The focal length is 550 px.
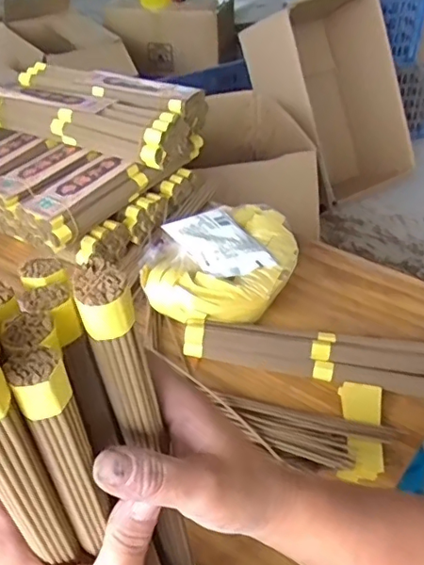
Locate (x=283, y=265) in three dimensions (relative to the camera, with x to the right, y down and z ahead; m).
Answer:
(0.091, -0.022, 0.697)

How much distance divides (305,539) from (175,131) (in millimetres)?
581

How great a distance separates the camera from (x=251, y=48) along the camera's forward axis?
4.825 ft

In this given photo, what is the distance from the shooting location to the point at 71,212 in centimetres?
70.7

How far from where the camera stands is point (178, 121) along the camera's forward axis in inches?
29.99

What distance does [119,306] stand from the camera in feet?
0.75

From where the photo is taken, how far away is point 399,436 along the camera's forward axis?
0.55m

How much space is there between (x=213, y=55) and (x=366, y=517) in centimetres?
193.8

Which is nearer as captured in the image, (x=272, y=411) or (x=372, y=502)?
(x=372, y=502)

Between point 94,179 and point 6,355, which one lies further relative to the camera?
point 94,179

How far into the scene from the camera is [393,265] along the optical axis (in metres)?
1.45

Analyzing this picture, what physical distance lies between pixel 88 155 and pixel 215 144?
72.1 centimetres

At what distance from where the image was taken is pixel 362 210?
1619 mm

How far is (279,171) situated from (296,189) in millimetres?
52

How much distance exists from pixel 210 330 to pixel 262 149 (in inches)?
35.94

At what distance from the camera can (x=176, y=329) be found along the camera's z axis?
682 mm

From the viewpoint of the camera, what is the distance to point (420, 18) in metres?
1.79

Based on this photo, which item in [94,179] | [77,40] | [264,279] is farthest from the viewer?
[77,40]

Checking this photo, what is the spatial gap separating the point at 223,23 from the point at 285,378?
5.781 ft

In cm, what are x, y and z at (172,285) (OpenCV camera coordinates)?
(-4.7, 0.4, 65.6)

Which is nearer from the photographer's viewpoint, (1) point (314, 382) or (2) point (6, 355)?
(2) point (6, 355)

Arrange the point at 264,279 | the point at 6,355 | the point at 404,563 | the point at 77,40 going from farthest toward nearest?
the point at 77,40, the point at 264,279, the point at 404,563, the point at 6,355

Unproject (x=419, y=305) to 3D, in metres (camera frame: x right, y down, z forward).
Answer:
(0.265, 0.030, 0.695)
